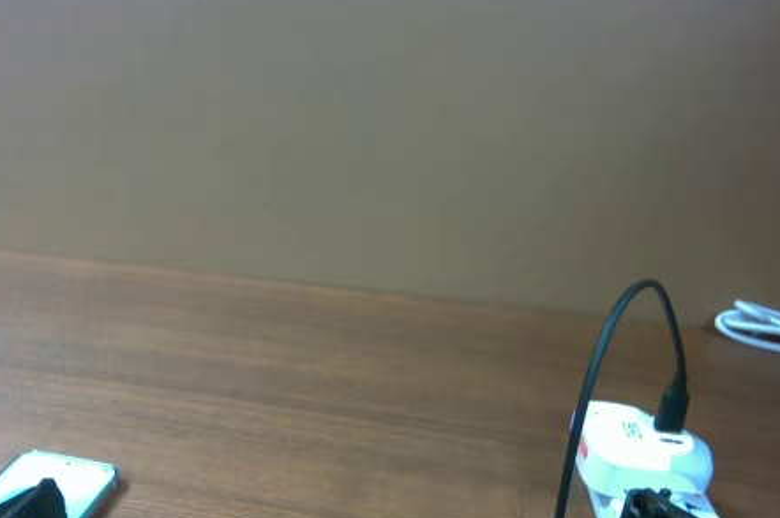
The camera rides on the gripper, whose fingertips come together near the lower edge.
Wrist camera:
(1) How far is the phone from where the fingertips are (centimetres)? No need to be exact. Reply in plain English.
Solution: 30 cm in a straight line.
